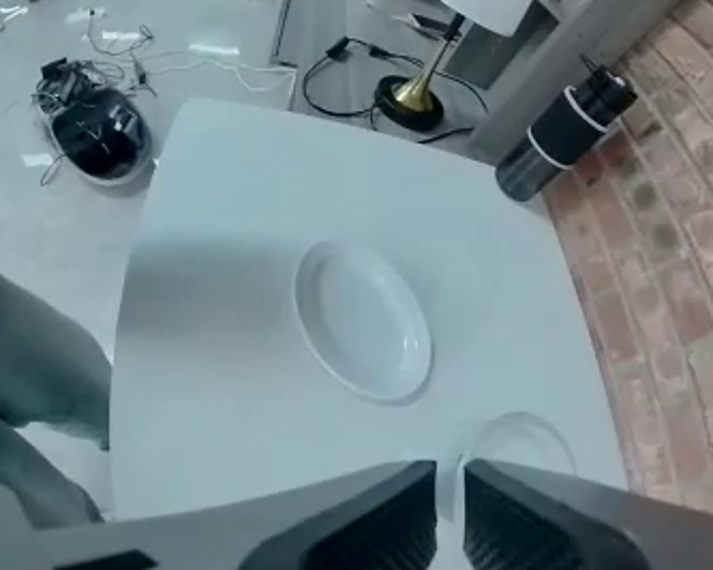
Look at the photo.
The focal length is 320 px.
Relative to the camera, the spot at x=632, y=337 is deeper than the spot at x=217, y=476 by 0.108m.
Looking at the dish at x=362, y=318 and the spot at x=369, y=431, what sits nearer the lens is the spot at x=369, y=431.
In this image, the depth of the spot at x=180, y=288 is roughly 0.293m.
